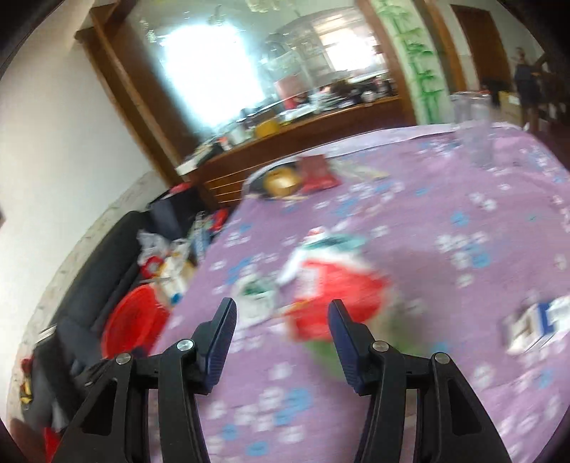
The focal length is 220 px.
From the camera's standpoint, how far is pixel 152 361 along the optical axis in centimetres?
7.1

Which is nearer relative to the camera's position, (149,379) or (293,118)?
(149,379)

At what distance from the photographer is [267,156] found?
2.930 feet

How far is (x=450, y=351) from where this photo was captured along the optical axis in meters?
0.143

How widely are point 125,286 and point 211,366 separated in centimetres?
128.5

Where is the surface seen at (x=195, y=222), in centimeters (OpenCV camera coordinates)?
(-52.1, -14.7, 125.1)

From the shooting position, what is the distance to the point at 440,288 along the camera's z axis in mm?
195

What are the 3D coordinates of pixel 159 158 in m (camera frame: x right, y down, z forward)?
(-0.851, -0.613, 1.268)

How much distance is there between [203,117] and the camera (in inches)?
42.90

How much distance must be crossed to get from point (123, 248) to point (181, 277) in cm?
55.4

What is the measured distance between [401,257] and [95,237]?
5.331 ft

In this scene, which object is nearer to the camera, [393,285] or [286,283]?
[393,285]

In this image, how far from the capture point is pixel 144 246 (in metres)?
1.062

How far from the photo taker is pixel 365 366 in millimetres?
71

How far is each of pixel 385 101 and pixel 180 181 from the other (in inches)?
54.57

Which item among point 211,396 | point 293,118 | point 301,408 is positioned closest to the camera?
point 301,408

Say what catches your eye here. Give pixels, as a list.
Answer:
- blurred red packaging [335,295]

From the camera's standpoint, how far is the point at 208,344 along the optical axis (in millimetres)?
82
